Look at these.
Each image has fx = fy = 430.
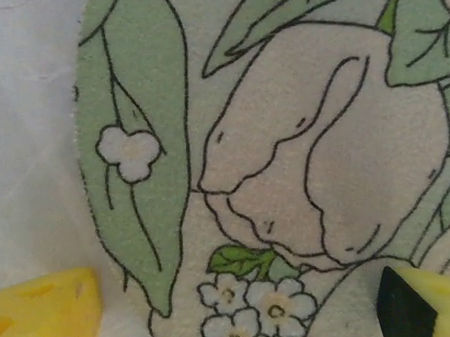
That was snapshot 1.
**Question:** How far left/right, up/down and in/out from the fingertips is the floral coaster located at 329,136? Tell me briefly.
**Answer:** That's 17 millimeters to the right, 34 millimeters up and 6 millimeters forward.

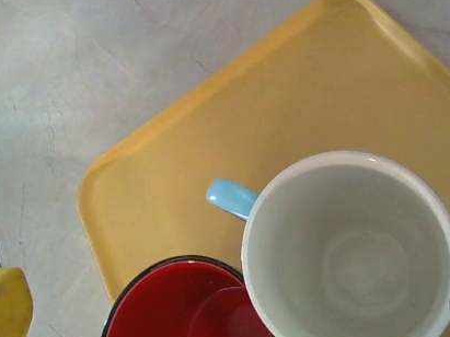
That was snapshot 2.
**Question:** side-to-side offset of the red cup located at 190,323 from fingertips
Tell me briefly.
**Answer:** Roughly 29 millimeters to the left.

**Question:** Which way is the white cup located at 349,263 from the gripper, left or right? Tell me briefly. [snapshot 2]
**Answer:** Going by the photo, right.

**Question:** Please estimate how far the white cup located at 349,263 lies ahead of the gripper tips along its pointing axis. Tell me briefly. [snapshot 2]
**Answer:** 124 millimeters in the pointing direction.

